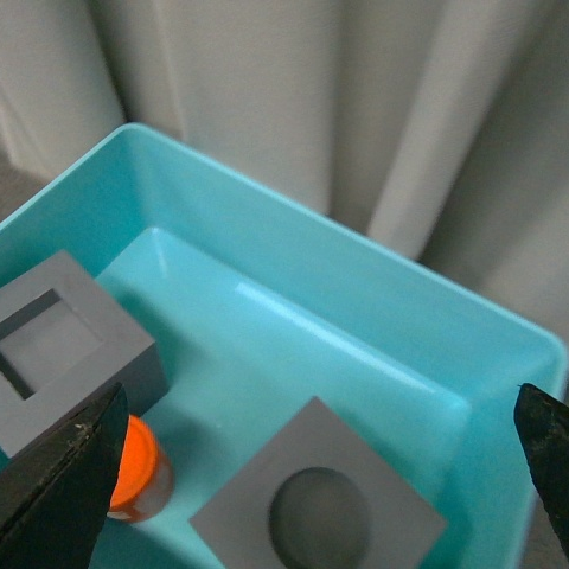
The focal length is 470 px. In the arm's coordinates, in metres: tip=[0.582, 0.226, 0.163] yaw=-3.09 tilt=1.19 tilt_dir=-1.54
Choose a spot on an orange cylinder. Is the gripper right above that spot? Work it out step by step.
Orange cylinder: at (138, 462)
Spot straight below the gripper: (266, 536)
Error right in the image ≈ -0.064 m
Error up in the image ≈ 0.030 m
Image right, in the arm's axes = (cos(yaw), sin(yaw)) = (cos(-3.09), sin(-3.09)) = (-0.999, -0.052)
Image up, in the arm's axes = (-sin(yaw), cos(yaw)) = (0.052, -0.999)
Move = error right × image right + error up × image up = -0.064 × (-0.999, -0.052) + 0.030 × (0.052, -0.999) = (0.065, -0.027) m
Goal = tip + move = (0.582, 0.226) + (0.065, -0.027) = (0.647, 0.199) m
Length of the move = √(0.065² + (-0.027)²) = 0.070 m
Lined up (within 0.02 m)? 0.070 ≥ 0.02, so no
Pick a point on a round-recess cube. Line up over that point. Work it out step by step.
Round-recess cube: at (319, 515)
Spot straight below the gripper: (266, 536)
Error right in the image ≈ 0.027 m
Error up in the image ≈ 0.012 m
Image right, in the arm's axes = (cos(yaw), sin(yaw)) = (cos(-3.09), sin(-3.09)) = (-0.999, -0.052)
Image up, in the arm's axes = (-sin(yaw), cos(yaw)) = (0.052, -0.999)
Move = error right × image right + error up × image up = 0.027 × (-0.999, -0.052) + 0.012 × (0.052, -0.999) = (-0.026, -0.013) m
Goal = tip + move = (0.582, 0.226) + (-0.026, -0.013) = (0.556, 0.213) m
Length of the move = √((-0.026)² + (-0.013)²) = 0.029 m
Lined up to begin with (within 0.02 m)? 0.029 ≥ 0.02, so no
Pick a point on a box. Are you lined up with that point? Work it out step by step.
Box: at (250, 224)
Spot straight below the gripper: (266, 536)
Error right in the image ≈ -0.016 m
Error up in the image ≈ 0.196 m
Image right, in the arm's axes = (cos(yaw), sin(yaw)) = (cos(-3.09), sin(-3.09)) = (-0.999, -0.052)
Image up, in the arm's axes = (-sin(yaw), cos(yaw)) = (0.052, -0.999)
Move = error right × image right + error up × image up = -0.016 × (-0.999, -0.052) + 0.196 × (0.052, -0.999) = (0.026, -0.195) m
Goal = tip + move = (0.582, 0.226) + (0.026, -0.195) = (0.608, 0.031) m
Length of the move = √(0.026² + (-0.195)²) = 0.197 m
Lined up (within 0.02 m)? 0.197 ≥ 0.02, so no
